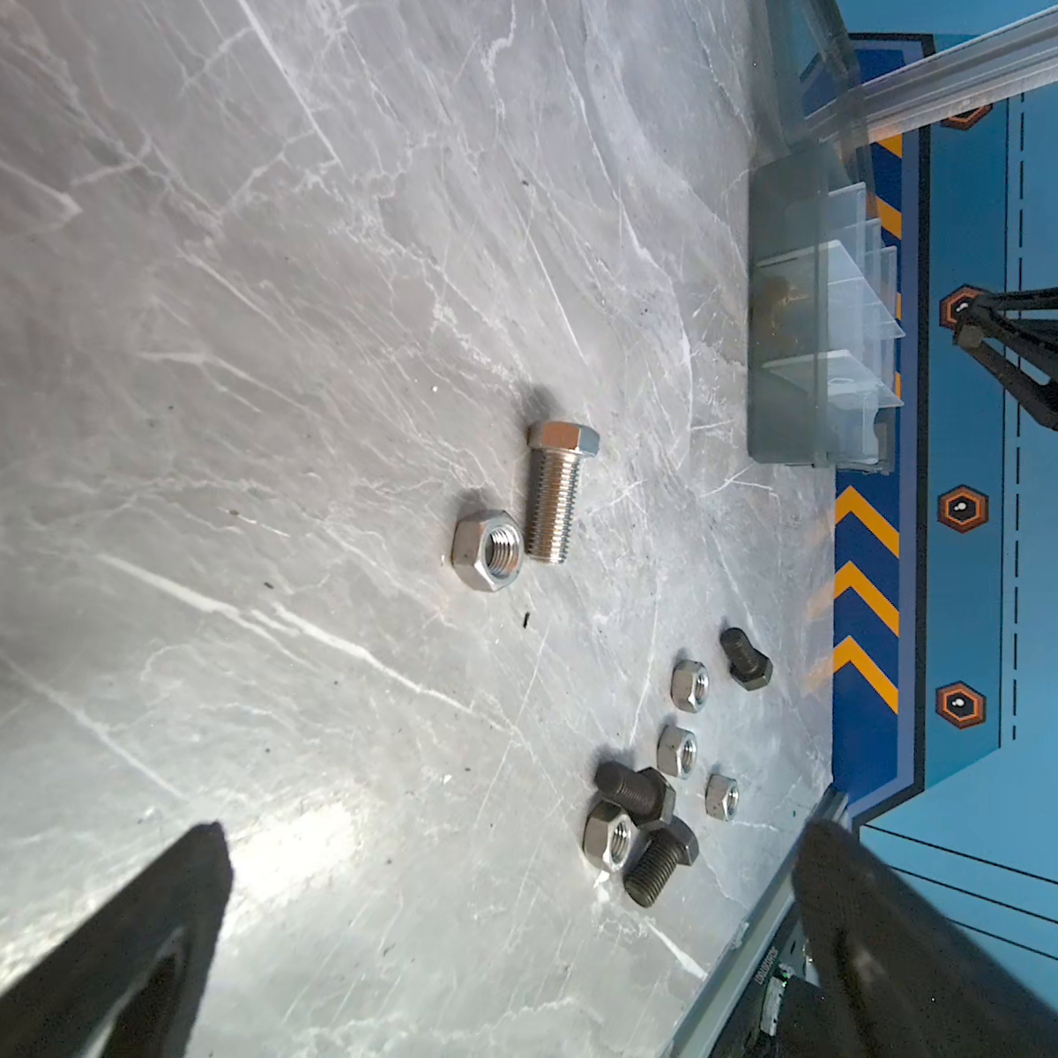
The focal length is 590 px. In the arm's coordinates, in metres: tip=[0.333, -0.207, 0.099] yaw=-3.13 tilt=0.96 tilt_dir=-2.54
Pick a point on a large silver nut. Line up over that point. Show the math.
Large silver nut: at (487, 553)
Where the gripper would land: (245, 737)
Offset right in the picture ≈ 0.077 m
Offset up in the picture ≈ 0.040 m
Picture right, in the arm's axes = (cos(yaw), sin(yaw)) = (cos(-3.13), sin(-3.13)) = (-1.000, -0.012)
Picture up, in the arm's axes = (-sin(yaw), cos(yaw)) = (0.012, -1.000)
Move = offset right × picture right + offset up × picture up = 0.077 × (-1.000, -0.012) + 0.040 × (0.012, -1.000) = (-0.077, -0.041) m
Goal = tip + move = (0.333, -0.207) + (-0.077, -0.041) = (0.256, -0.248) m
Length of the move = √((-0.077)² + (-0.041)²) = 0.087 m
Already lined up (within 0.02 m)? 0.087 ≥ 0.02, so no
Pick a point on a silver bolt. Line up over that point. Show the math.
Silver bolt: at (563, 443)
Where the gripper would land: (245, 737)
Offset right in the picture ≈ 0.107 m
Offset up in the picture ≈ 0.077 m
Picture right, in the arm's axes = (cos(yaw), sin(yaw)) = (cos(-3.13), sin(-3.13)) = (-1.000, -0.012)
Picture up, in the arm's axes = (-sin(yaw), cos(yaw)) = (0.012, -1.000)
Move = offset right × picture right + offset up × picture up = 0.107 × (-1.000, -0.012) + 0.077 × (0.012, -1.000) = (-0.106, -0.078) m
Goal = tip + move = (0.333, -0.207) + (-0.106, -0.078) = (0.227, -0.285) m
Length of the move = √((-0.106)² + (-0.078)²) = 0.132 m
Already lined up (within 0.02 m)? 0.132 ≥ 0.02, so no
